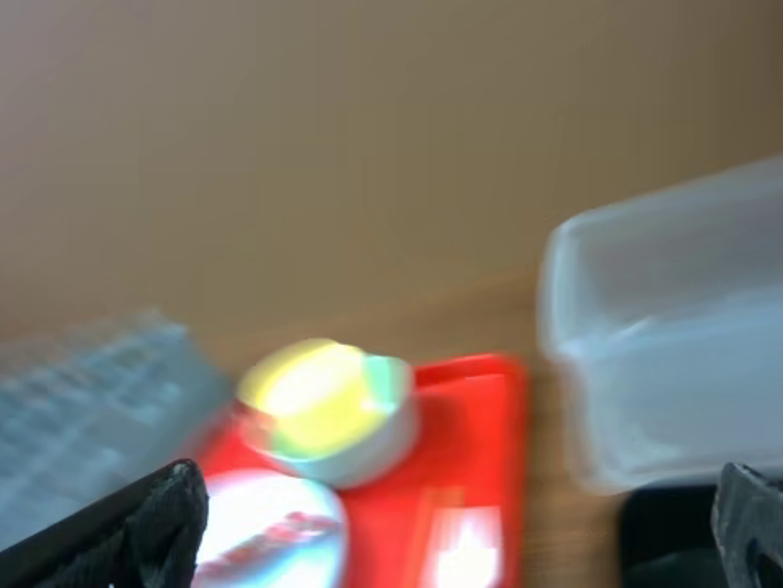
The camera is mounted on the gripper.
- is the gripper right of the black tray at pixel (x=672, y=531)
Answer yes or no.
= No.
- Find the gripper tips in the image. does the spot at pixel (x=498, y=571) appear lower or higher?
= Lower.
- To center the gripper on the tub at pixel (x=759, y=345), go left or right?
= right
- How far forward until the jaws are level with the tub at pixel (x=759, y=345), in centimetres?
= 24.3
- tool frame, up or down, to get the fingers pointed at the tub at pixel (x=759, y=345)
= down
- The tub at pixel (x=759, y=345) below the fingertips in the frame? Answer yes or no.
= No.
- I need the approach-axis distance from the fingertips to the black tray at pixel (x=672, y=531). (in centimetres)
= 11.5
